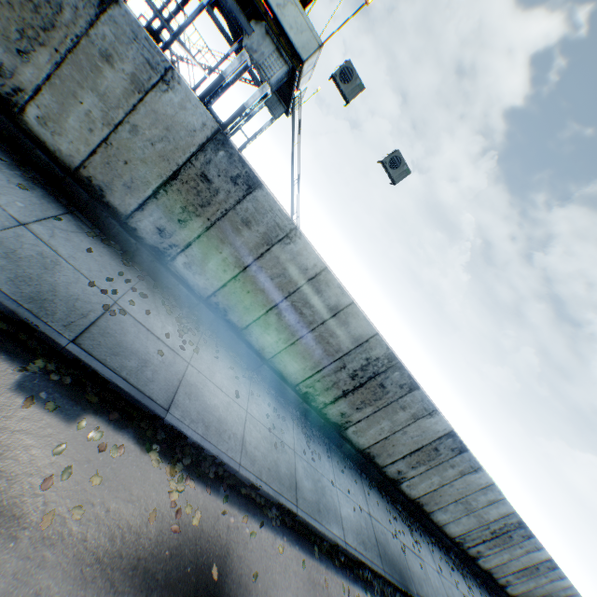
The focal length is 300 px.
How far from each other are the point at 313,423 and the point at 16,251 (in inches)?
325

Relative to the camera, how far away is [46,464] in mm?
3541

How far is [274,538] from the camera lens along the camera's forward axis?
226 inches

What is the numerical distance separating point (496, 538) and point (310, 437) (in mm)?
11308

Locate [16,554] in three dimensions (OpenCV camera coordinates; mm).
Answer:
(-2769, 2513, 2930)

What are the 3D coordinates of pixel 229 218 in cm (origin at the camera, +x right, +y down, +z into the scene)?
(-152, -177, 662)

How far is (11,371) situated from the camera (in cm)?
381

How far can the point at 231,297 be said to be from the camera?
7441 mm

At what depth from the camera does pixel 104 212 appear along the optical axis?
6.39 meters

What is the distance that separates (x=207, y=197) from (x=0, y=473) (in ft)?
17.4

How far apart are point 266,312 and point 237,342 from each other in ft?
3.88

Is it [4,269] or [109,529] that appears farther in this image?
[4,269]

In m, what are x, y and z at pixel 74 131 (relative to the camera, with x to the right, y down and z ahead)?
(-4.34, -3.22, 5.77)

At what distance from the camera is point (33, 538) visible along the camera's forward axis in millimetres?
3088

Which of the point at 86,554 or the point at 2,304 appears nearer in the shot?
the point at 86,554

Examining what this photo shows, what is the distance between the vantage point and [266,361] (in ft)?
27.3

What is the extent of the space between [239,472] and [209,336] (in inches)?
127

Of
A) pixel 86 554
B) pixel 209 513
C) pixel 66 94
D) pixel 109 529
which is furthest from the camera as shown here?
pixel 66 94

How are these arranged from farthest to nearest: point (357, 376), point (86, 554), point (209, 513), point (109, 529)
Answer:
1. point (357, 376)
2. point (209, 513)
3. point (109, 529)
4. point (86, 554)

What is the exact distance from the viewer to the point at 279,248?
275 inches

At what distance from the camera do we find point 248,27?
9.02 metres

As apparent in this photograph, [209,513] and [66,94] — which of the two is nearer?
[209,513]

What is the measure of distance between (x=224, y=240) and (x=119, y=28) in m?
3.98
